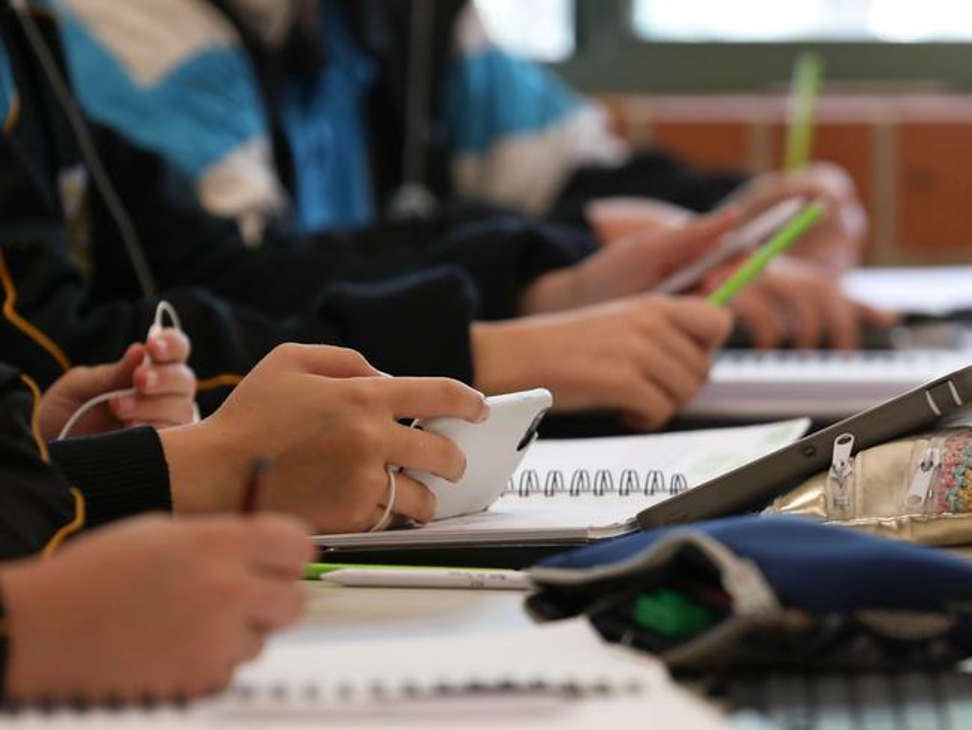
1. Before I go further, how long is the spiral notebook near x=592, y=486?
28cm.
